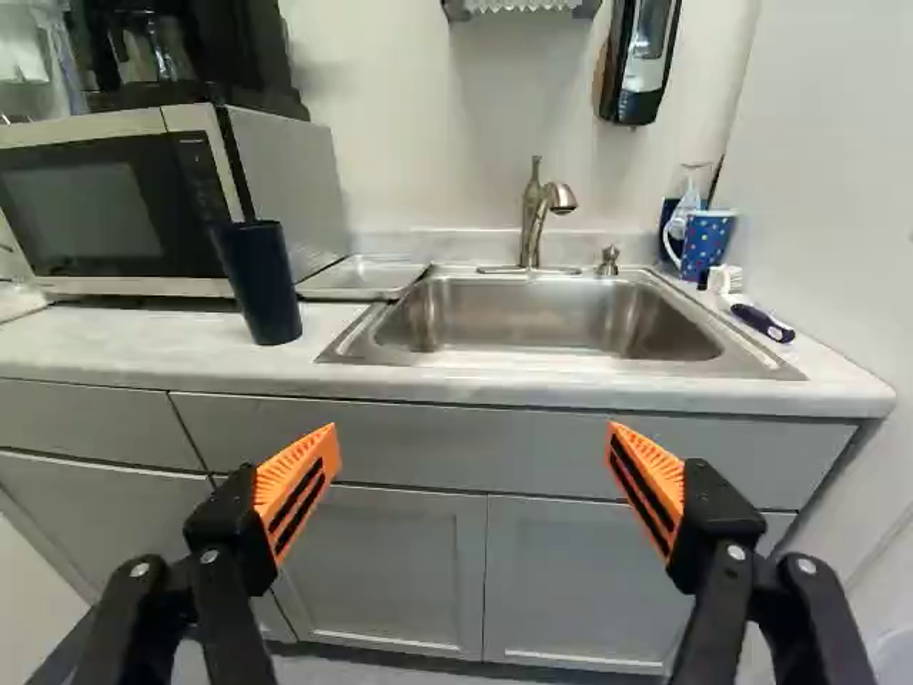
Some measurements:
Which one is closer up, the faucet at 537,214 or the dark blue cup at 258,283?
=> It's the dark blue cup.
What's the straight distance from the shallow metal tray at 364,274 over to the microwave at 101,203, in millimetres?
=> They're about 437 mm apart.
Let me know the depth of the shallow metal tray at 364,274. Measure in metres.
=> 0.766 m, roughly.
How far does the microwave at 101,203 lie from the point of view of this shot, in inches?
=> Roughly 21.2 in from the viewpoint.
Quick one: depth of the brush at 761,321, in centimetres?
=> It's about 51.8 cm away.
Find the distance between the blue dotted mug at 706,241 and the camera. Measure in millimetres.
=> It's about 713 mm away.
